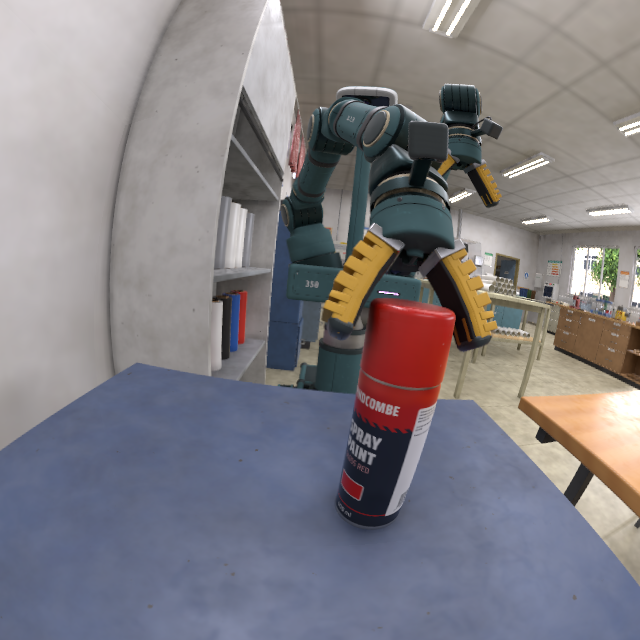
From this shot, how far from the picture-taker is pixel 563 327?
416.8cm

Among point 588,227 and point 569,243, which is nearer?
point 588,227

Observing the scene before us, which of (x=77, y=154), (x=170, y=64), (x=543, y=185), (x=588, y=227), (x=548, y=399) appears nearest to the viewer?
(x=548, y=399)

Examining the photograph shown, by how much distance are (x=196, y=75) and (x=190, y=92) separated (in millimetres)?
67

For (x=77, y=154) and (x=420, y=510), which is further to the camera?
(x=77, y=154)

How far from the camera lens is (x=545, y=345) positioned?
15.655ft

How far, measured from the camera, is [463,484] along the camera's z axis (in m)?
0.266

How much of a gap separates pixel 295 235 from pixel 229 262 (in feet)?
1.688

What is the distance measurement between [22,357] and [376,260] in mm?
750

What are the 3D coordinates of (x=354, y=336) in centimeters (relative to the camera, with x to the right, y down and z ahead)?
(10.8, 5.2, 89.8)

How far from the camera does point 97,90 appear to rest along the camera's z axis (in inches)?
16.73

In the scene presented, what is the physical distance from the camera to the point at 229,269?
45.97 inches

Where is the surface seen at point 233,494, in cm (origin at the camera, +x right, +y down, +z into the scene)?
(-8.4, 16.9, 23.5)

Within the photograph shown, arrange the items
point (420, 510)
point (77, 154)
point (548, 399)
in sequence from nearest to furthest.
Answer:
point (420, 510)
point (548, 399)
point (77, 154)

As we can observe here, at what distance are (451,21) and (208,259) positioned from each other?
2.600 metres

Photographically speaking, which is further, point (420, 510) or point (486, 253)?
point (486, 253)

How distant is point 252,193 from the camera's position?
1385mm

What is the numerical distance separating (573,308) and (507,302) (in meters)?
3.692

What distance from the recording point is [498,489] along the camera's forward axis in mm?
250

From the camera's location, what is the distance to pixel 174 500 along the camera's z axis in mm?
208

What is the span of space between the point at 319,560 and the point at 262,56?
1231mm

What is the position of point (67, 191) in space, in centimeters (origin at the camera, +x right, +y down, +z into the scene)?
(-62.8, -32.0, 46.9)

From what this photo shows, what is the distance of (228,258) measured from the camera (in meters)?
1.205
